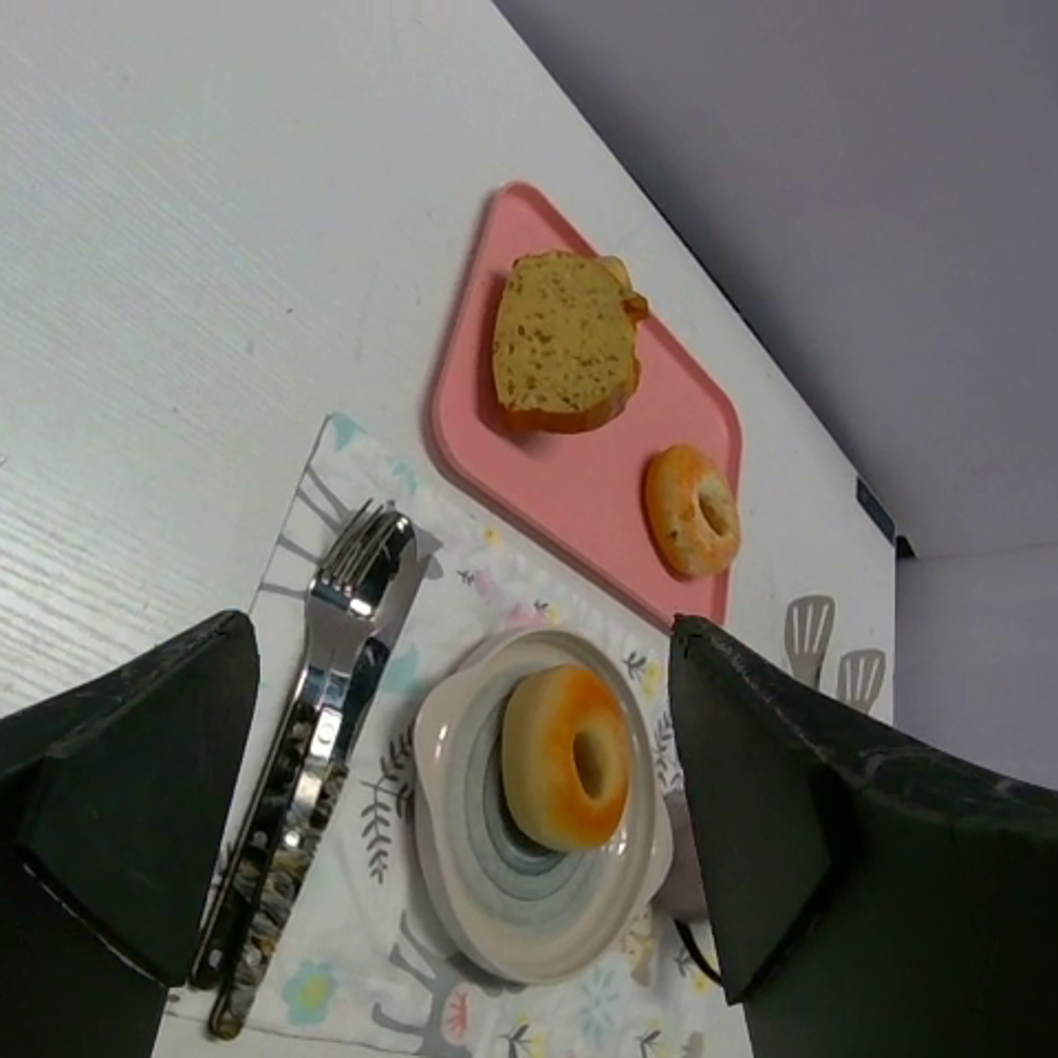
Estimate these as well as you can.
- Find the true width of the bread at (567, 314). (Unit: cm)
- Roughly 8.1 cm.
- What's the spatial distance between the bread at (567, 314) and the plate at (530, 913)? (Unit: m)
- About 0.335 m, straight-line.
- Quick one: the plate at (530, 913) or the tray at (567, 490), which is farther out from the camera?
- That's the tray.
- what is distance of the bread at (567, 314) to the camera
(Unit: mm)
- It's roughly 508 mm from the lens.
